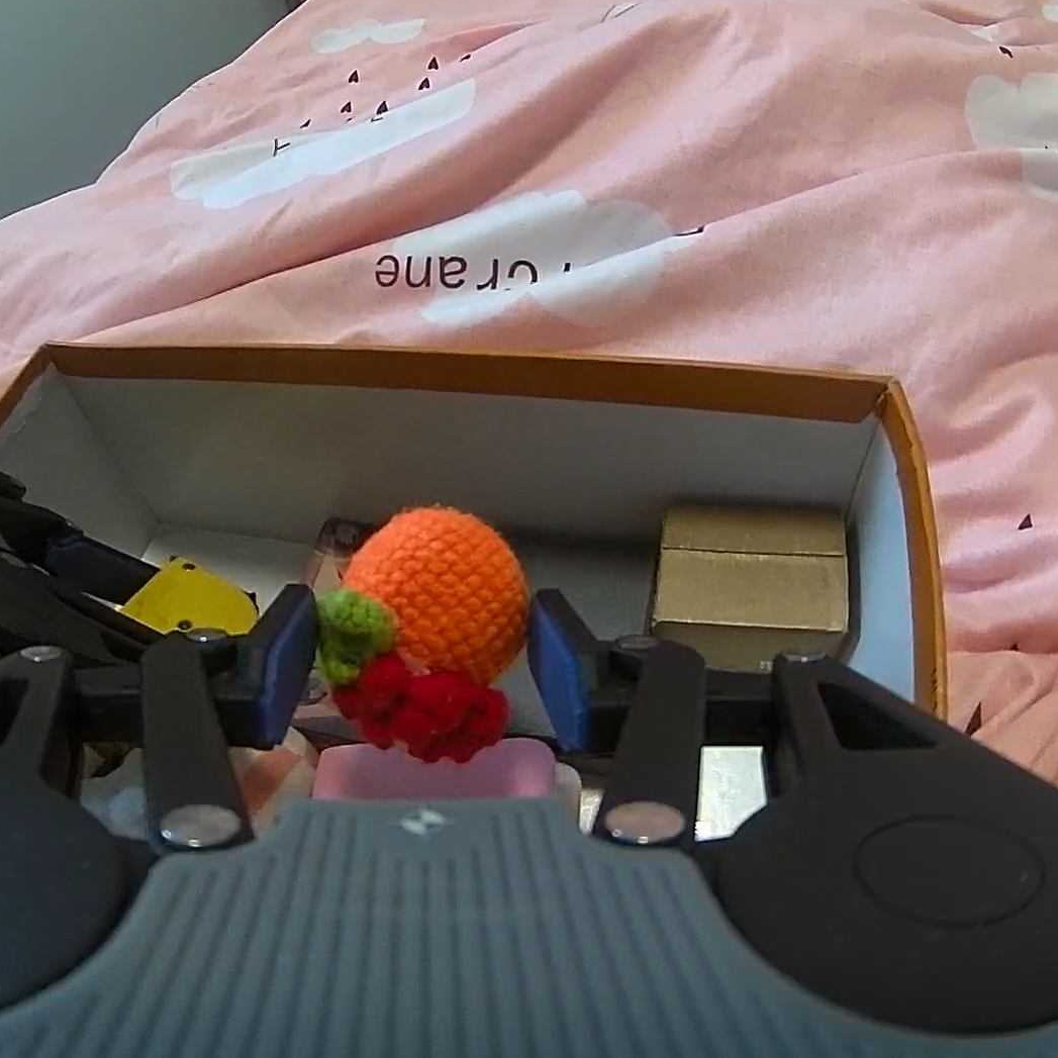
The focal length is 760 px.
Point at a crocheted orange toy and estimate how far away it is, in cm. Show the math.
Location: (423, 622)
Edge pixels: (418, 758), (426, 508)
Size in the image = √((426 − 418)² + (758 − 508)²) = 250 px
Real size ≈ 4.4 cm
Depth = focal length × real size ÷ size in the image = 760 × 4.4 ÷ 250 = 13.4 cm
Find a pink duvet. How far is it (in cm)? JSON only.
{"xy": [973, 190], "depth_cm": 27.5}
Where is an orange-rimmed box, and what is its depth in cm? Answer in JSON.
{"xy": [221, 459], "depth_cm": 28.6}
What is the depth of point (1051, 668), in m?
0.182
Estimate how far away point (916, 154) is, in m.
0.310
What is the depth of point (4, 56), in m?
1.207
